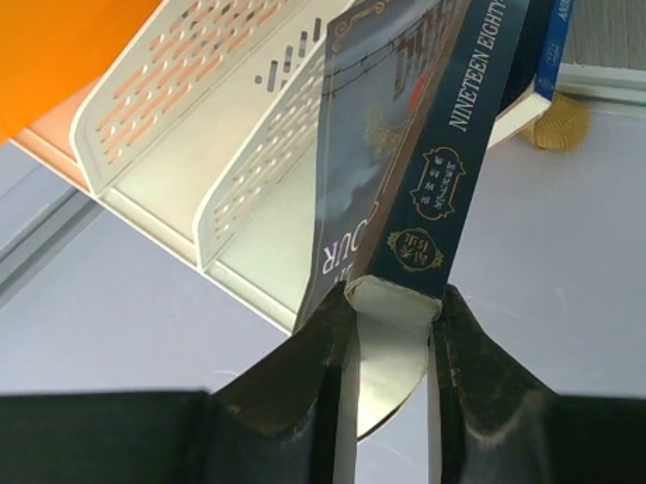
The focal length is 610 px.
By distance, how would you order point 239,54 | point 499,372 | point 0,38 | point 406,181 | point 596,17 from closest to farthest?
point 499,372 < point 406,181 < point 0,38 < point 596,17 < point 239,54

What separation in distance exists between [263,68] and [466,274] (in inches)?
8.42

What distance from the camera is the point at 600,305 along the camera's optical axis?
392mm

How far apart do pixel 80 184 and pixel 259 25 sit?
165 millimetres

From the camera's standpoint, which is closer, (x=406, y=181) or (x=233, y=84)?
(x=406, y=181)

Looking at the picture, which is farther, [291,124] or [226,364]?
[226,364]

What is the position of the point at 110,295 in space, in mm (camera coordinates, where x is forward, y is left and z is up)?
(568, 187, -47)

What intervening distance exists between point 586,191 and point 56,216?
1.676ft

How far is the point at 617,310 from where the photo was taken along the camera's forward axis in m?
0.384

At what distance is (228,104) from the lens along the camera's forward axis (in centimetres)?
43.1

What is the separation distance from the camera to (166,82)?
1.246 ft

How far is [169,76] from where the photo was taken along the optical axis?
380 mm

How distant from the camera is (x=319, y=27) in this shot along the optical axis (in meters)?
0.471

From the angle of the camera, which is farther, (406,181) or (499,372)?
(406,181)

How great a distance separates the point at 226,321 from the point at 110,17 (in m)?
0.239

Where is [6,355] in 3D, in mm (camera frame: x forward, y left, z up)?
(566, 272, -98)

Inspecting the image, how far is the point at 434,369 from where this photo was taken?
9.4cm

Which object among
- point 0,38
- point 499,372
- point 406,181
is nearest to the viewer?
point 499,372

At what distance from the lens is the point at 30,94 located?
1.242 feet

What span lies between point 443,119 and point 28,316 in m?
0.550

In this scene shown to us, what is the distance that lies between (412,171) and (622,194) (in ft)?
1.232

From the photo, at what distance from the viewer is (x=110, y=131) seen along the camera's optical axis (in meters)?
0.360

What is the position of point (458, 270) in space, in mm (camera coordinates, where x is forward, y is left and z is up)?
(451, -103, -21)
